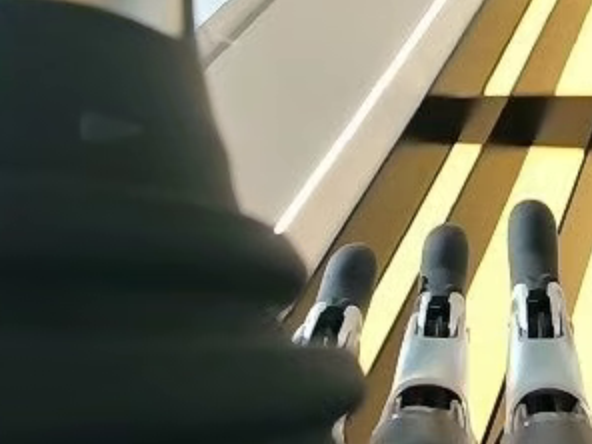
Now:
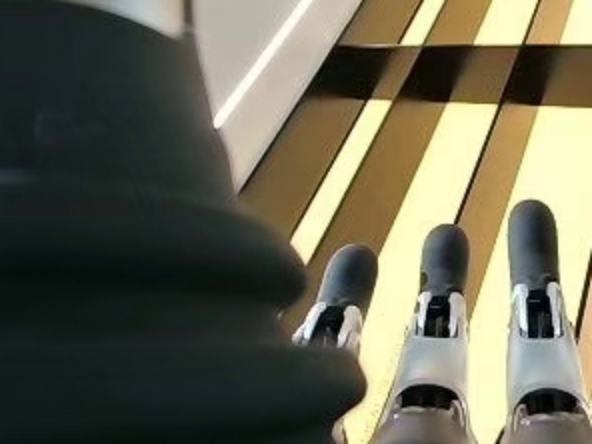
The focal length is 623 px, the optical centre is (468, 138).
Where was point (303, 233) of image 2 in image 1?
[394, 267]
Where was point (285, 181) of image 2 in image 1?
[381, 219]
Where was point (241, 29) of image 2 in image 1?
[348, 78]
